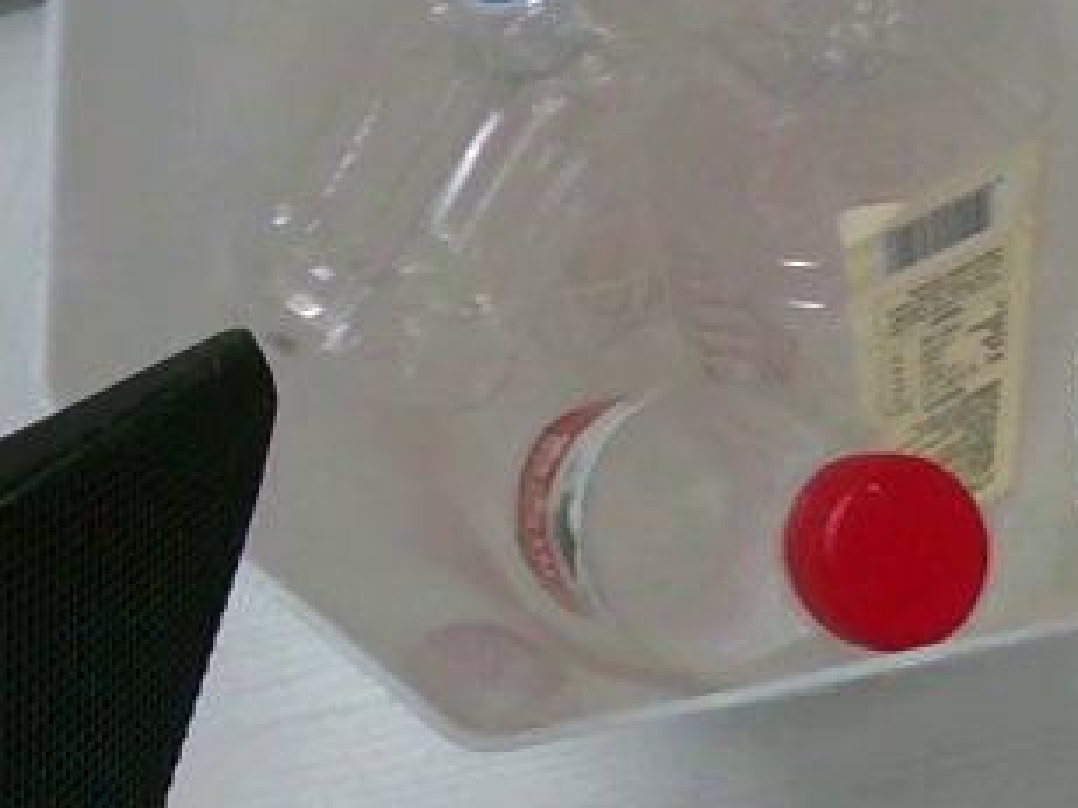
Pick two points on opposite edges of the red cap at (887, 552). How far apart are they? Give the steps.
True span ≈ 3.0 cm
Edges: (887, 452), (887, 648)
Apparent span = 648 - 452 = 196 px
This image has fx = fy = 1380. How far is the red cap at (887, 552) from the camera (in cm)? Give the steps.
Depth = focal length * true span / apparent span = 1380 * 3.0 / 196 = 21.1 cm
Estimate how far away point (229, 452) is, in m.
0.139
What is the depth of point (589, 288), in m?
0.365
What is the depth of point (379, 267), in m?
0.319
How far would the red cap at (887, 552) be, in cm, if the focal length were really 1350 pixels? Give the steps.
Depth = focal length * true span / apparent span = 1350 * 3.0 / 196 = 20.7 cm
